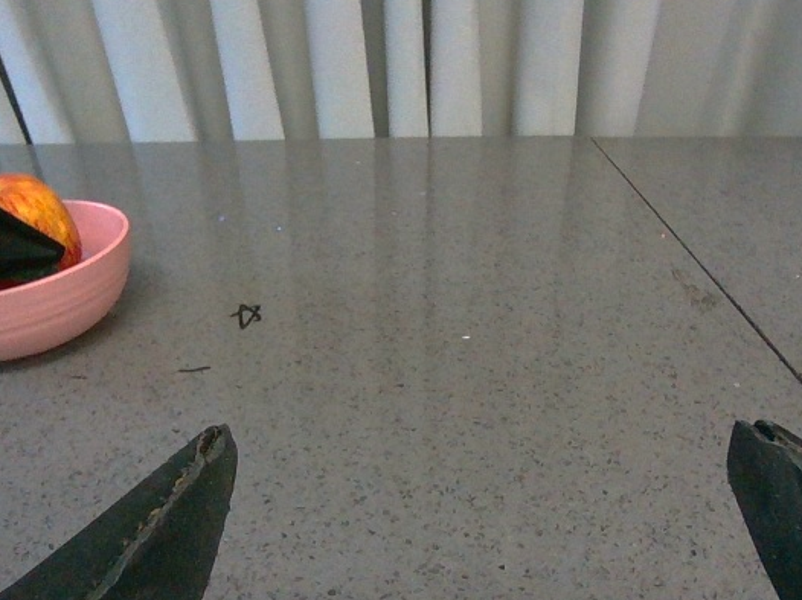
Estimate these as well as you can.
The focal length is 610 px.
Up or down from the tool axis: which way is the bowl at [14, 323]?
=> down
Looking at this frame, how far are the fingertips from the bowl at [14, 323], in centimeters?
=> 28.3 centimeters
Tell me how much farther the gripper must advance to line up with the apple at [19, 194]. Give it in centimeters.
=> 24.7 centimeters
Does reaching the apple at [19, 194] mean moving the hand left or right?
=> left
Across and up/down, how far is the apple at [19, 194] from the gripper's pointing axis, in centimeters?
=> left 23.1 centimeters, then down 4.8 centimeters
